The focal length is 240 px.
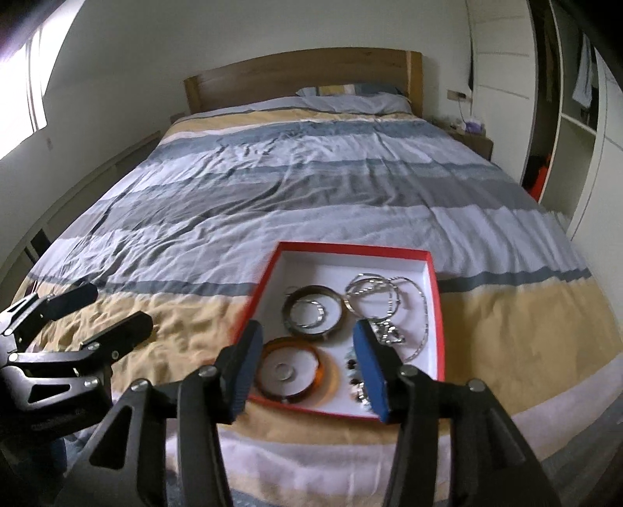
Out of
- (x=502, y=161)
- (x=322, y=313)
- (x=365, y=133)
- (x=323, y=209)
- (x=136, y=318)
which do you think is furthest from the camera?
(x=502, y=161)

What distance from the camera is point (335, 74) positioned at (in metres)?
1.311

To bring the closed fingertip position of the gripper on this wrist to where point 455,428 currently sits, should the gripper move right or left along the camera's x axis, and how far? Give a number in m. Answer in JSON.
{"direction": "right", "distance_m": 0.045}

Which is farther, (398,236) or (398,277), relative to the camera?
(398,236)

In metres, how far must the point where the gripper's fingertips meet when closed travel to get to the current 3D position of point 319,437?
0.127

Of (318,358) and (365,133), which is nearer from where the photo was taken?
(318,358)

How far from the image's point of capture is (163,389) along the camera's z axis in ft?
0.211

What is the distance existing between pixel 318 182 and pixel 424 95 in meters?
1.635

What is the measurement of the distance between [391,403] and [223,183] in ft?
2.085

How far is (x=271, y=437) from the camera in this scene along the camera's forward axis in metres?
0.173

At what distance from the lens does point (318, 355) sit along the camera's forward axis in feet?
0.768

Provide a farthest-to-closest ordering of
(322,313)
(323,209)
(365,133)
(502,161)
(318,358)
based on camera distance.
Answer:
(502,161)
(365,133)
(323,209)
(322,313)
(318,358)

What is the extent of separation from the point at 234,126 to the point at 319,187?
1.055 metres

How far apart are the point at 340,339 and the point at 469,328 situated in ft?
0.510

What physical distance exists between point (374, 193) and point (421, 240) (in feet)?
0.530

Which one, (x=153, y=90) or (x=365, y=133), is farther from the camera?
(x=153, y=90)

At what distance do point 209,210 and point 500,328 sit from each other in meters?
0.559

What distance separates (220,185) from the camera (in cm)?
58.0

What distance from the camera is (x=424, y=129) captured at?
88.6 centimetres

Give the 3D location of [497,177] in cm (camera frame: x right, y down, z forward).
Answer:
(52.8, -23.8, 48.2)

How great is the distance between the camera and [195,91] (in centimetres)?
141.3

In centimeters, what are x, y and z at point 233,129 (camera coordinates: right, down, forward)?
(-42.5, -75.1, 115.9)

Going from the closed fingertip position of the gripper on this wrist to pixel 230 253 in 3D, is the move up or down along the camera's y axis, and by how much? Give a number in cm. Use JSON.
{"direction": "up", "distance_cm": 5.1}

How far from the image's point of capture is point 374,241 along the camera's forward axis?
35.5cm

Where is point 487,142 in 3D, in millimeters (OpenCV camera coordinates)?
(1282, -853, 1188)

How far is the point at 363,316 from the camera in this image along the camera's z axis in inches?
10.56

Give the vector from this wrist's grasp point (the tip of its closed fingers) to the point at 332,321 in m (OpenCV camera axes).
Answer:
(0.026, 0.031, 0.139)
